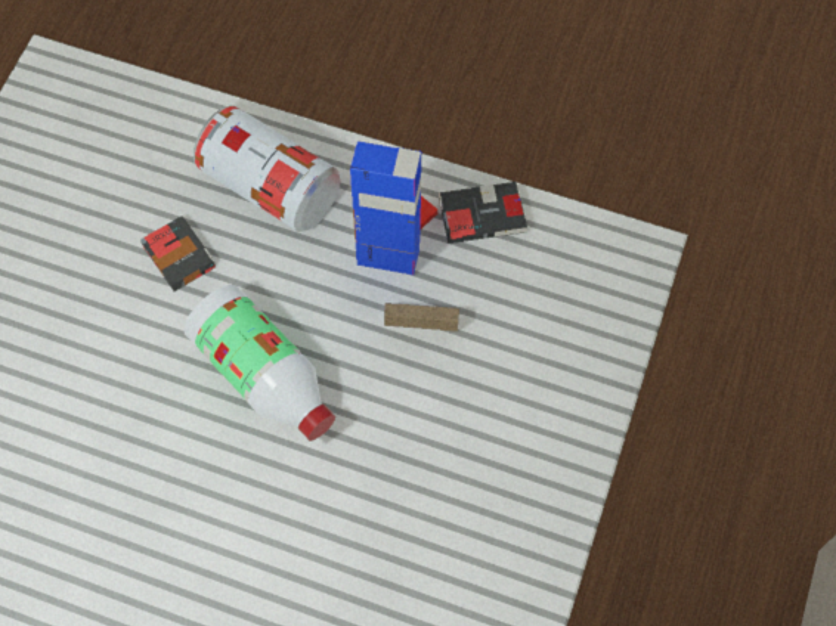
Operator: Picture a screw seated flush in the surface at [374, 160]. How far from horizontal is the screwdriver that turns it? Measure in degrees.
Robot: 90
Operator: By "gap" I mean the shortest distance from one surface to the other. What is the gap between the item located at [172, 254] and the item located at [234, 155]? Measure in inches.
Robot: 1.7
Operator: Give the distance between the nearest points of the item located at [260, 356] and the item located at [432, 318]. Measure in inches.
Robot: 3.1
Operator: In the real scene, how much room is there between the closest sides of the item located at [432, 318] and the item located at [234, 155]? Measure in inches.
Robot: 4.0
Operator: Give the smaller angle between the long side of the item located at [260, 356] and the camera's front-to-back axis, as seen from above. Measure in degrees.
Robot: 44
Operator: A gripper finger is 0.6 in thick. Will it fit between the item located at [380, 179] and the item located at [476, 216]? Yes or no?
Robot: Yes
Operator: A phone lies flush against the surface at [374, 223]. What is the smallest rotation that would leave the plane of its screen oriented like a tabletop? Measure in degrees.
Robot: 90
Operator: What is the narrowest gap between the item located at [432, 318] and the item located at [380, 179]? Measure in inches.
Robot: 1.5
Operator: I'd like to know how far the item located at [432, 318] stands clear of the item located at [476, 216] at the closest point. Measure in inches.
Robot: 2.9
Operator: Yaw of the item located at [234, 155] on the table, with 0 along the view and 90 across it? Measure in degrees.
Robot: 56
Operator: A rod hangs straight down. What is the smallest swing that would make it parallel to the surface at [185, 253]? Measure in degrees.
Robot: 90
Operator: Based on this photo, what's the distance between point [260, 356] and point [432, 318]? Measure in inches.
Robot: 6.1
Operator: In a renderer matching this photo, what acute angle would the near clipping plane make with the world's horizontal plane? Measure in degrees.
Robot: 25
